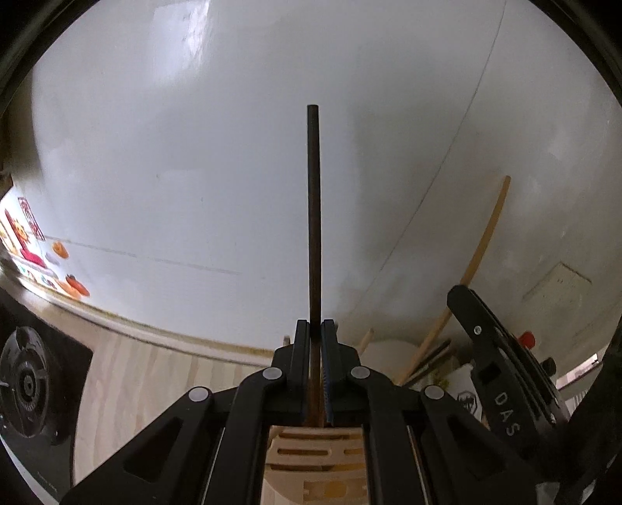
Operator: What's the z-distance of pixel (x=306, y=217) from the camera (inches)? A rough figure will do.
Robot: ~6 in.
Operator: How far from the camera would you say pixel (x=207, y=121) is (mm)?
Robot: ~106 mm.
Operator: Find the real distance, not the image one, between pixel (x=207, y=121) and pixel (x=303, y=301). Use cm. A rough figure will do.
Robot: ~18 cm.
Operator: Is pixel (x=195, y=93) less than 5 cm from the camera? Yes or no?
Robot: No.
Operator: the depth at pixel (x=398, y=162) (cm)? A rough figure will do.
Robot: ~13 cm.
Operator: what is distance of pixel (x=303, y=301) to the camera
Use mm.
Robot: ~236 mm.
